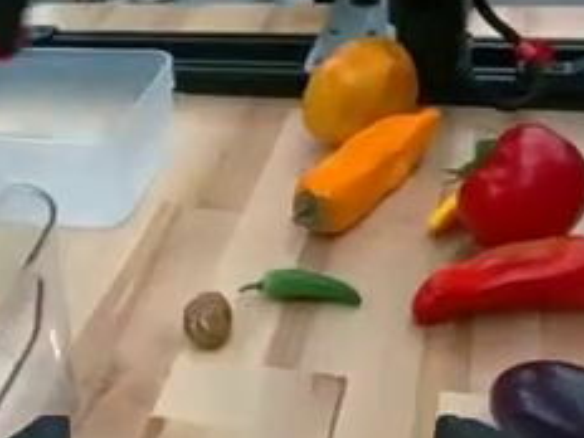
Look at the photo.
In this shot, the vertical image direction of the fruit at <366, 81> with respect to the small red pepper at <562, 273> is up.
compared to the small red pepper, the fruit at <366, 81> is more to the left in this shot.
